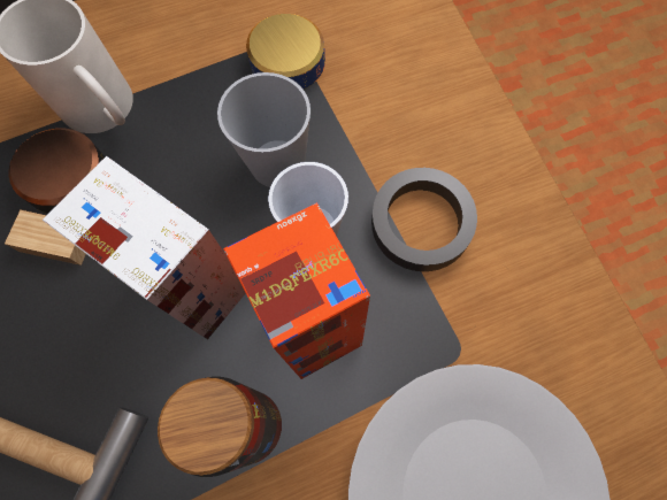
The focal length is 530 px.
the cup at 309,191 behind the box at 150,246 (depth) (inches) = 6.1
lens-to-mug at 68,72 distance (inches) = 20.0
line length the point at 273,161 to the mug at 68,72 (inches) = 8.0
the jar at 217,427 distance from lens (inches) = 13.6
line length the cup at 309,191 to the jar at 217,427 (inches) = 10.1
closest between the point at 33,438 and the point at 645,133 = point at 33,438
